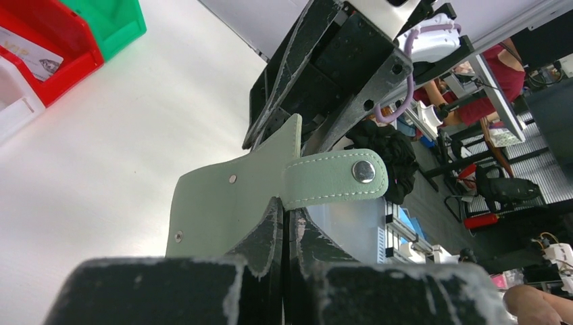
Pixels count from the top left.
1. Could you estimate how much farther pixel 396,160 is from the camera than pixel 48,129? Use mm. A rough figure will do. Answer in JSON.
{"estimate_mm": 564}
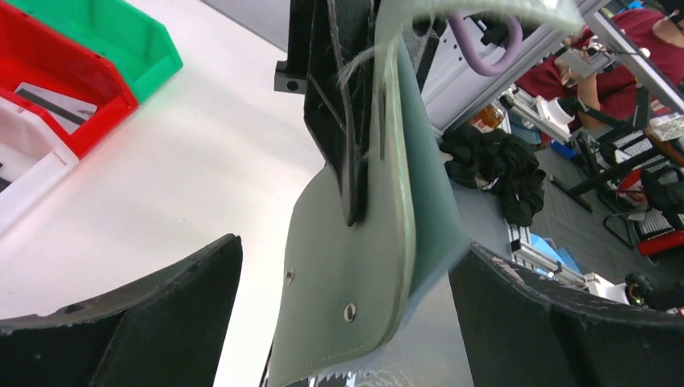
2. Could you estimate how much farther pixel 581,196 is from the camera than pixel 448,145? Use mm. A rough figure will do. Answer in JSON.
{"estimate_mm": 2599}
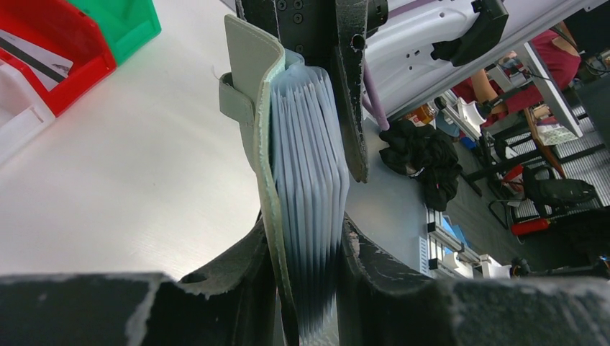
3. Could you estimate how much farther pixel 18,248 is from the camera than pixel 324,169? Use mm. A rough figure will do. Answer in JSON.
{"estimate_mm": 239}
